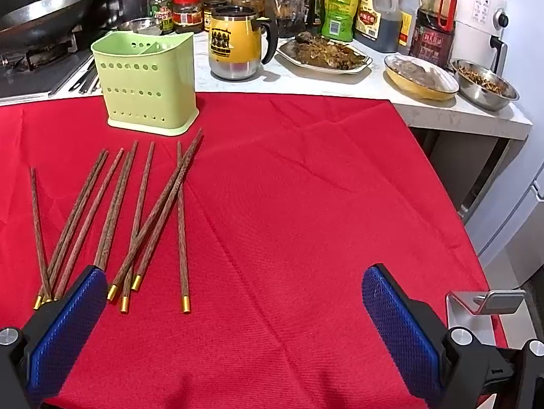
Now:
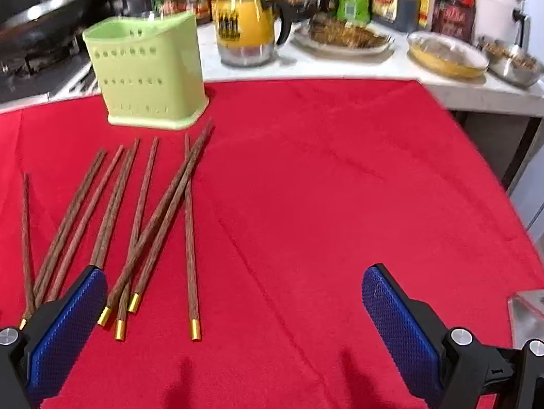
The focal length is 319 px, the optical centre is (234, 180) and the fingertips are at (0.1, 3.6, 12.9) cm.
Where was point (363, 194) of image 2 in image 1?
[330, 202]
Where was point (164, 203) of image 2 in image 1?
[161, 202]
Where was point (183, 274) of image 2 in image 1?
[176, 261]
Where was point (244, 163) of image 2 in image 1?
[229, 170]
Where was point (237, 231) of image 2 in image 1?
[222, 228]
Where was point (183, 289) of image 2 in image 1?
[176, 273]
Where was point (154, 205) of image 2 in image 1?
[151, 202]
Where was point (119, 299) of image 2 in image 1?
[124, 279]
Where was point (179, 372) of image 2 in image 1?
[172, 338]
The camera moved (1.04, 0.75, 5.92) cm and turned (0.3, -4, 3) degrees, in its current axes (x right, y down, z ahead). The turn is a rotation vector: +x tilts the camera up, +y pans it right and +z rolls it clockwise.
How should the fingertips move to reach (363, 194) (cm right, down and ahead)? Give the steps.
Match in image 1: (330, 202)
Lens distortion: small
Corrected for the turn = (330, 202) rotated by (-0.3, 4, -3) degrees = (356, 198)
Shift in x = 356 - 363 = -7 px, too small to triangulate
Depth ≈ 29.2 cm
Right of the camera ≈ 12.6 cm
Down from the camera ≈ 1.4 cm
From the fingertips = (right, down, depth) - fingertips = (12.6, 1.4, 29.2) - (0.1, 3.6, 12.9) = (12.5, -2.2, 16.3) cm
Between the fingers? no
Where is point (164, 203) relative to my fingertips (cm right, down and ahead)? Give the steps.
Match in image 1: (161, 202)
Lens distortion: small
Corrected for the turn = (161, 202) rotated by (-0.3, 4, -3) degrees = (185, 207)
Shift in x = 185 - 164 = 21 px
Pixels from centre = 185 - 234 = -49 px
Depth = (focal length · move right - pixels from centre · move ahead) / shift = (319 · 1.04 - (-49) · 5.92) / 21 = (331.76 - (-290.08)) / 21 = 621.84 / 21 = 29.6 cm
Right of the camera = (x - centre x) · depth / focal length = (164 - 234) · 29.6 / 319 = -6.5 cm
Down from the camera = (y - centre y) · depth / focal length = (203 - 180) · 29.6 / 319 = 2.1 cm
From the fingertips = (right, down, depth) - fingertips = (-6.5, 2.1, 29.6) - (0.1, 3.6, 12.9) = (-6.6, -1.5, 16.7) cm
Between the fingers? no
